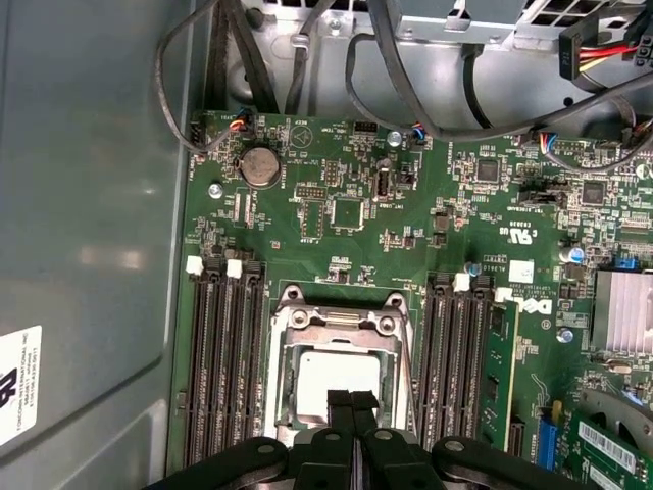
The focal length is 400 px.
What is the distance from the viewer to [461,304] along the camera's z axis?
8.37 inches

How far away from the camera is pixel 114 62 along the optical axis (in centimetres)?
14.7

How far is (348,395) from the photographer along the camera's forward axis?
14.9cm

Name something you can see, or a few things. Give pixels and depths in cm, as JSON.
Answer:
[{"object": "grey cpu cover", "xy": [342, 325], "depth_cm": 21.3}, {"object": "chip", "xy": [330, 373], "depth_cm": 21.1}, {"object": "grey case wall", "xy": [91, 203], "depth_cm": 13.9}, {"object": "finned heat sink", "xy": [620, 310], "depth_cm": 20.5}]

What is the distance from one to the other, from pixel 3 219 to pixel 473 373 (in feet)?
0.691

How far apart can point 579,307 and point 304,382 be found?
15.4cm

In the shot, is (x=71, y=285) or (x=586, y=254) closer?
(x=71, y=285)

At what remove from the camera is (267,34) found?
23.8cm

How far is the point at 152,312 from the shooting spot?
196 mm

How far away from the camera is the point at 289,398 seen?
0.216 metres

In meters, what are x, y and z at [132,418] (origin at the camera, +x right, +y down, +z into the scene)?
(-0.088, 0.076, 0.181)

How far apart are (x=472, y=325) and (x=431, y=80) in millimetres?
141

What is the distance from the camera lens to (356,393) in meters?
0.151

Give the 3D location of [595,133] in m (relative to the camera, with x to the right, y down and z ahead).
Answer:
(0.156, -0.068, 0.232)

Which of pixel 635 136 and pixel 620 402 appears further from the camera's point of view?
pixel 635 136

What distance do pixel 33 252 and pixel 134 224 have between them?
6.0 cm

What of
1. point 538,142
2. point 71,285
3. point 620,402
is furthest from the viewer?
point 538,142

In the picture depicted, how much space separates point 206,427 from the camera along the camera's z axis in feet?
0.717
